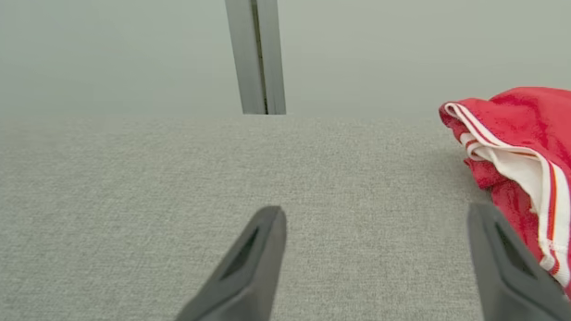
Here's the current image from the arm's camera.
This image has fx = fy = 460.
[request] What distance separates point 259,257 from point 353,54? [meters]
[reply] 0.68
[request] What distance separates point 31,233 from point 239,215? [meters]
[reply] 0.13
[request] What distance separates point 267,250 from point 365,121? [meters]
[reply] 0.37
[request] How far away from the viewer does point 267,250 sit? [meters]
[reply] 0.09
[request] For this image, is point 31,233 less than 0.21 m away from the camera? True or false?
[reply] False.
